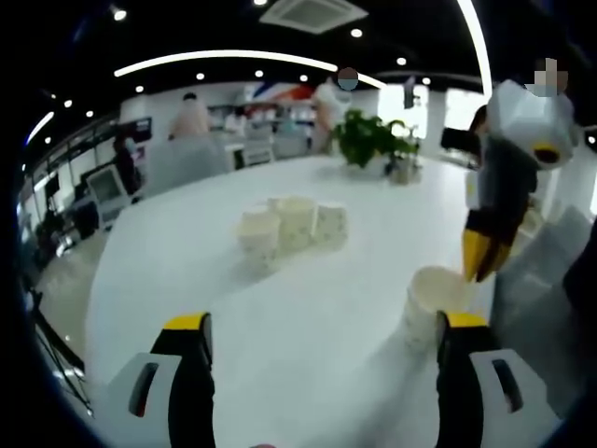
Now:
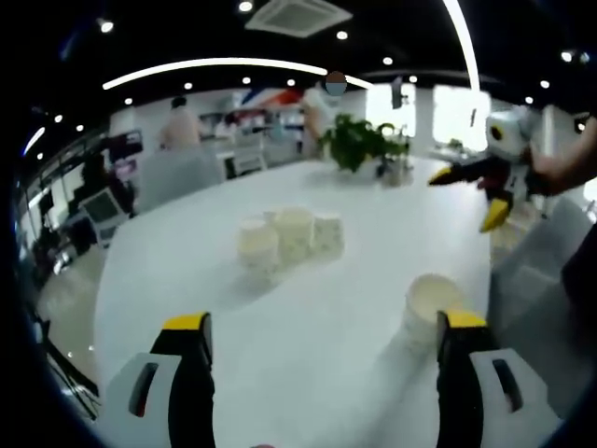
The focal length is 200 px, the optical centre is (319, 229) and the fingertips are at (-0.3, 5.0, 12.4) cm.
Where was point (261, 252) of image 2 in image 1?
[259, 236]
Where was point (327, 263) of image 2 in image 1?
[330, 253]
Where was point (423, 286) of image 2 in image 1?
[426, 278]
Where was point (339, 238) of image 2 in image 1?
[342, 227]
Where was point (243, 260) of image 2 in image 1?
[242, 245]
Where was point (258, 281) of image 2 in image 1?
[257, 267]
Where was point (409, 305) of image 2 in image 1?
[411, 298]
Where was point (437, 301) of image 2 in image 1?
[440, 292]
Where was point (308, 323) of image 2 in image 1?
[305, 312]
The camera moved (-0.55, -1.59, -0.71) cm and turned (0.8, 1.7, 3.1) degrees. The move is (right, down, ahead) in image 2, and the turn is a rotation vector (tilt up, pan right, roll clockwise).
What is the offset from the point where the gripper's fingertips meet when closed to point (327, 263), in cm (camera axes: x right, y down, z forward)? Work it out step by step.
Match in image 1: (330, 253)
Lens distortion: small
With the camera's turn undone = (330, 253) rotated by (-0.8, -1.7, -3.1) degrees = (325, 255)
Disparity in y = 255 - 263 = -8 px, too small to triangulate
Depth by eye ≈ 37.6 cm
Right of the camera = (x - centre x) × depth / focal length = (327 - 319) × 37.6 / 200 = 1.5 cm
Down from the camera = (y - centre y) × depth / focal length = (263 - 229) × 37.6 / 200 = 6.4 cm
From the fingertips = (right, down, depth) - fingertips = (1.5, 6.4, 37.6) - (-0.3, 5.0, 12.4) = (1.8, 1.4, 25.2) cm
Between the fingers? no
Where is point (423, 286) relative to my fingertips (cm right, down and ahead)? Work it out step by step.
Match in image 1: (426, 278)
Lens distortion: too large to triangulate
Depth by eye ≈ 19.7 cm
Right of the camera ≈ 11.8 cm
Down from the camera ≈ 6.4 cm
From the fingertips = (right, down, depth) - fingertips = (11.8, 6.4, 19.7) - (-0.3, 5.0, 12.4) = (12.1, 1.4, 7.3) cm
Between the fingers? no
